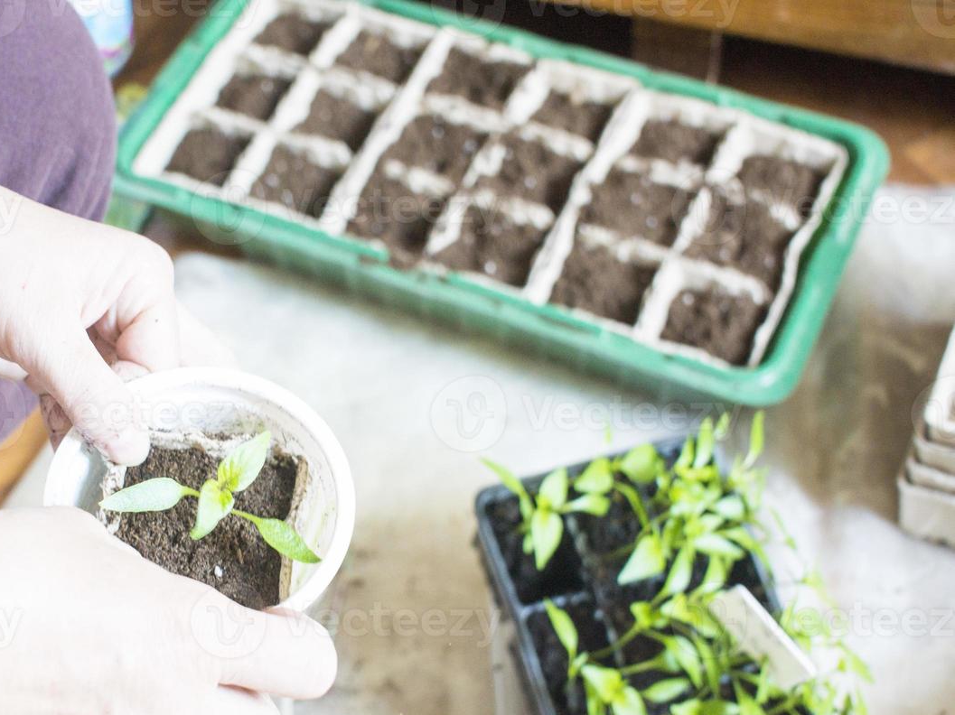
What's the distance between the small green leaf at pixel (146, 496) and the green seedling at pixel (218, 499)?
2.5 centimeters.

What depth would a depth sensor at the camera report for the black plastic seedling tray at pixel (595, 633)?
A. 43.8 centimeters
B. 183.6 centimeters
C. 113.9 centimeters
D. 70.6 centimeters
D.

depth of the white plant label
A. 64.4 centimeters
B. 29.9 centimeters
A.

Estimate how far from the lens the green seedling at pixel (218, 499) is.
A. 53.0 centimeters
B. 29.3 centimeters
A.

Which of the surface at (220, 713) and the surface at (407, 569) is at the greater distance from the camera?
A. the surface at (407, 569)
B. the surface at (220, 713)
A.

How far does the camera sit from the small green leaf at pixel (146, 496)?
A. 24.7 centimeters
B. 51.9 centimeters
B.

